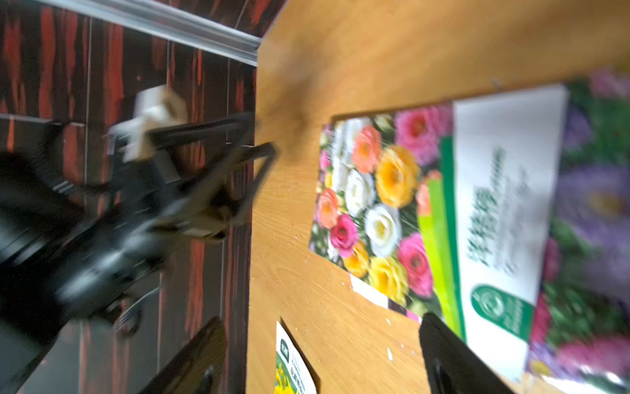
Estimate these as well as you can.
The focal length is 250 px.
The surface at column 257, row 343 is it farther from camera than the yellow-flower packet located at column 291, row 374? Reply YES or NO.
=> YES
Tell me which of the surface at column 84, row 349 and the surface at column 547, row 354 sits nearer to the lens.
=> The surface at column 547, row 354
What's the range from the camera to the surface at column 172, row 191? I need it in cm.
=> 16.5 cm
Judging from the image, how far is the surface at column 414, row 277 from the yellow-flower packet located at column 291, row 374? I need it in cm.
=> 23.7 cm
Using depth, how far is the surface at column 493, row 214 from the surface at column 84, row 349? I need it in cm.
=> 62.9 cm
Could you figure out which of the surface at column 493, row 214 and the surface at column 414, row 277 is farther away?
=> The surface at column 414, row 277
